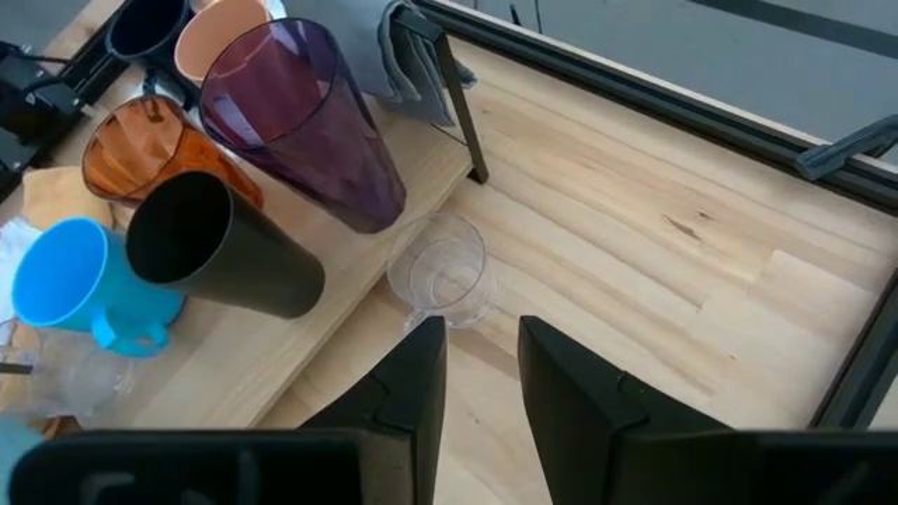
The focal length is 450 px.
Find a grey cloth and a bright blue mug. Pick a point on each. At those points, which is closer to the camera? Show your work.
Grey cloth: at (390, 58), depth ≈ 29.8 cm
Bright blue mug: at (82, 246), depth ≈ 36.6 cm
Compare the depths: 29.8 < 36.6
Answer: grey cloth
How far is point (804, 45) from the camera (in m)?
1.40
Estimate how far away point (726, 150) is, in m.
0.39
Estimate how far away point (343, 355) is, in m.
0.41
